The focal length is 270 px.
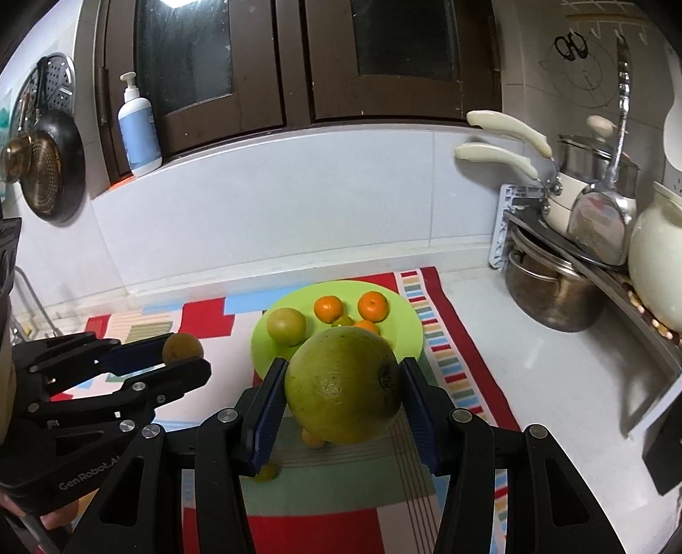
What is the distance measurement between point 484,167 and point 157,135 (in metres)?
0.545

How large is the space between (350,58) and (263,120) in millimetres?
173

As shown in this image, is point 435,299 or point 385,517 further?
point 435,299

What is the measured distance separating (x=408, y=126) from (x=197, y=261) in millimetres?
408

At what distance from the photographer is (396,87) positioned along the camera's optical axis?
0.361 m

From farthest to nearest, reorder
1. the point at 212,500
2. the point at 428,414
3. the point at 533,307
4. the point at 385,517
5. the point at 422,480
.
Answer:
the point at 533,307, the point at 422,480, the point at 385,517, the point at 428,414, the point at 212,500

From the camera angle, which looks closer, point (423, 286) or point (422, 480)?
point (422, 480)

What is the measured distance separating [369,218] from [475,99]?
0.310 meters

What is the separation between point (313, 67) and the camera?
1.090ft

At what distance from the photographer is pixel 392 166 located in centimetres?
37.6

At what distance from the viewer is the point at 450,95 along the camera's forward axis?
0.371 m

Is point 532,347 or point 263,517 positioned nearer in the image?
point 263,517

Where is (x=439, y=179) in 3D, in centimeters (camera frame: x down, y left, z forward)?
(-15.6, -15.5, 39.1)

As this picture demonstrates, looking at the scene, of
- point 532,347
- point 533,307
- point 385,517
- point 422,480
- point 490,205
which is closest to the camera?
point 385,517

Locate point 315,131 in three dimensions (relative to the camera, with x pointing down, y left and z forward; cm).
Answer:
(-21.1, 3.7, 35.4)

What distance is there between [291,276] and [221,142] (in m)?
0.258

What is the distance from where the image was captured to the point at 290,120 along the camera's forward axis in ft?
1.243

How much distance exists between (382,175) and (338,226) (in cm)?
10.5

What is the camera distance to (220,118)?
35.8cm

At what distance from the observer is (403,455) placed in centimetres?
21.2

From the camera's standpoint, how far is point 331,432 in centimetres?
8.7

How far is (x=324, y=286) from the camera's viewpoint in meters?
0.424

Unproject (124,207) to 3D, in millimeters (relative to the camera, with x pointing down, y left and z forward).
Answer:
(-123, 364, 341)
